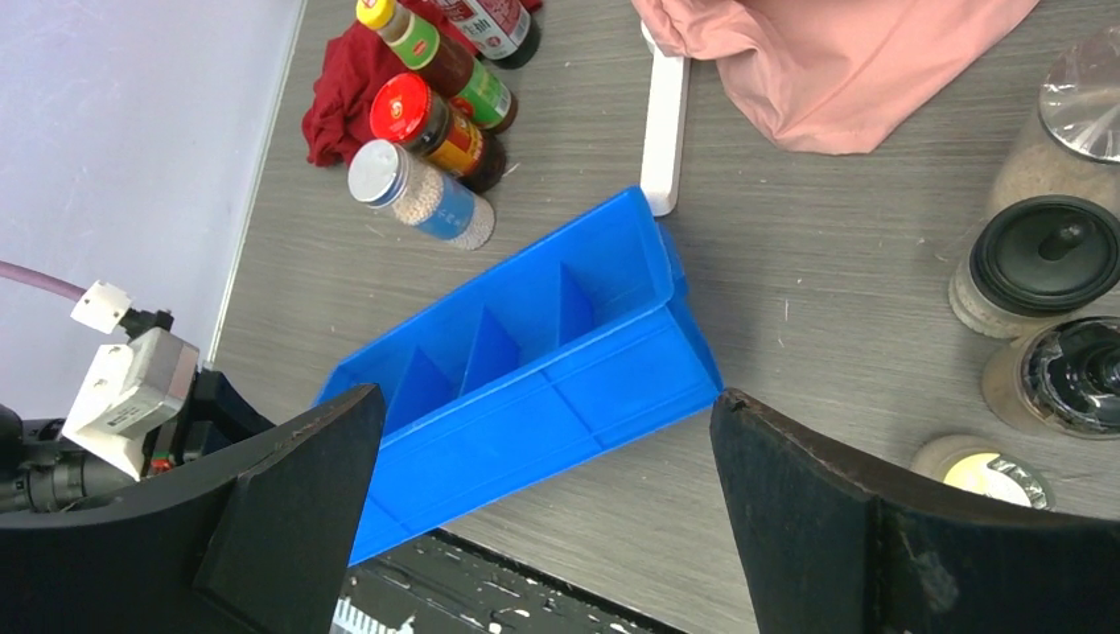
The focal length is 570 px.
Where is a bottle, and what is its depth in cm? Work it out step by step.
Pixel: (433, 56)
Edges: (422, 77), (453, 40)
Apparent span = √((453 − 422)² + (77 − 40)²) = 48 px
Actual span ≈ 4.4 cm
Distance = focal length × actual span / apparent span = 570 × 4.4 / 48 = 52.2 cm
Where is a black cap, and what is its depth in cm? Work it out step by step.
Pixel: (1044, 263)
Edges: (1045, 196), (1045, 316)
Apparent span = 316 − 196 = 120 px
Actual span ≈ 6.3 cm
Distance = focal length × actual span / apparent span = 570 × 6.3 / 120 = 29.9 cm
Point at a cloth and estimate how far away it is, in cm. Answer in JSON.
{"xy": [834, 66], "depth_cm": 44.8}
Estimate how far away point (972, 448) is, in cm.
34.0
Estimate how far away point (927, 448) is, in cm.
38.3
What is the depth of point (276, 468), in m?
0.092
